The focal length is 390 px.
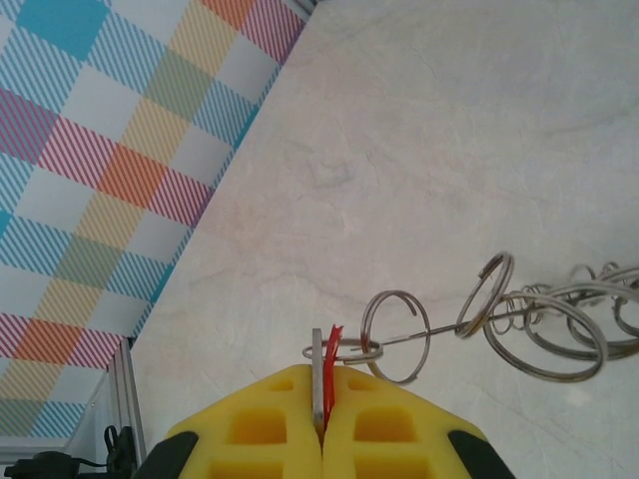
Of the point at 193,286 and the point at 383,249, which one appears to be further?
the point at 193,286

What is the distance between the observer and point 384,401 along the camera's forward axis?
2.85 inches

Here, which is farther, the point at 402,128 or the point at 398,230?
the point at 402,128

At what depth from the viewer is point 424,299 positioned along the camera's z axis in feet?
0.98

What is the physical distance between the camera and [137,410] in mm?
617

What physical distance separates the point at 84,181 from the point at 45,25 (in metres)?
0.22

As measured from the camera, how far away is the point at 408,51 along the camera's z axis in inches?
16.53

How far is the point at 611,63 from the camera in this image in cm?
25.6

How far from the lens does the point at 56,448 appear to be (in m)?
0.79

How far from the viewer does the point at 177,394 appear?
0.54 metres

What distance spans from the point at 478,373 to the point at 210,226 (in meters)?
0.50

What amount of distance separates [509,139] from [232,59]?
0.54 m

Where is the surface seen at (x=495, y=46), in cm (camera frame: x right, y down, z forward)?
(15.5, -16.7, 33.3)

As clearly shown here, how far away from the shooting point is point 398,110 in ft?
1.31

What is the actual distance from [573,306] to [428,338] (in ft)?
0.32

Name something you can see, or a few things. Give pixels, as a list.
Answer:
- red-headed key [332, 344]

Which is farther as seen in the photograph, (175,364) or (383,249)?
(175,364)

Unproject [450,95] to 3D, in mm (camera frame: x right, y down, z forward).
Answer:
(123, -131, 352)
